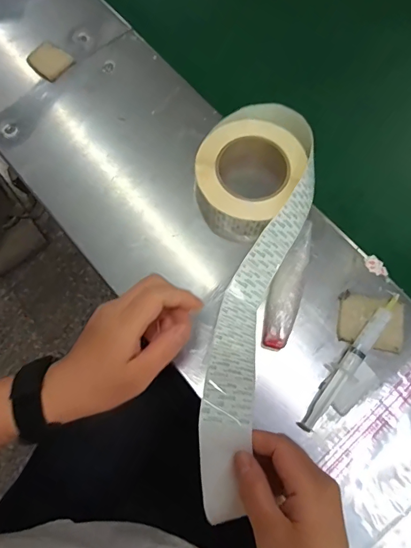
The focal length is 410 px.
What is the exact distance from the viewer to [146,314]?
294mm

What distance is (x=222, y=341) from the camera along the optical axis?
0.362 metres

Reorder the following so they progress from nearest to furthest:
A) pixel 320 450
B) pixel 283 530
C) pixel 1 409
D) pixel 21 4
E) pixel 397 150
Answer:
pixel 283 530, pixel 1 409, pixel 320 450, pixel 21 4, pixel 397 150

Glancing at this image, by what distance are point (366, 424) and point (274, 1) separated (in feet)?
2.565

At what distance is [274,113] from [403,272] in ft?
1.475

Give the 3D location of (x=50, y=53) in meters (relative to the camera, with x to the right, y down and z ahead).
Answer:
(-0.203, -0.287, 0.532)

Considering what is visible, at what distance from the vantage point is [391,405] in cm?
40.2

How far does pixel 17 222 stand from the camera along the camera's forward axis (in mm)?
1195

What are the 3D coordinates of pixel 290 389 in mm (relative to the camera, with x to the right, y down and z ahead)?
(88, 119, 420)

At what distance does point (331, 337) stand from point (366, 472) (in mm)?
131

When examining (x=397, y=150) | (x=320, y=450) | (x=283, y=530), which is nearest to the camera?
(x=283, y=530)

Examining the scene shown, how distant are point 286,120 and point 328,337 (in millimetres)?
242

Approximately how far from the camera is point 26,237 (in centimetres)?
119.5

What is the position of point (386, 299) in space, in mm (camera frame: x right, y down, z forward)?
(191, 27, 429)

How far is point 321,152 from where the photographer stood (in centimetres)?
85.4

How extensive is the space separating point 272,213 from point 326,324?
0.430 feet

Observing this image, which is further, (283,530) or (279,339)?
(279,339)

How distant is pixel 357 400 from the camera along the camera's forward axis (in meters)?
0.403

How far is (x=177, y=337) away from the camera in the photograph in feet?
0.998

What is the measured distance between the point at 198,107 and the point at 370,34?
1.548 feet

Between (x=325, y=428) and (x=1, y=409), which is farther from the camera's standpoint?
(x=325, y=428)

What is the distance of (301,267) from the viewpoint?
0.440 m

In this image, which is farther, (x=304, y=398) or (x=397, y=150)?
(x=397, y=150)
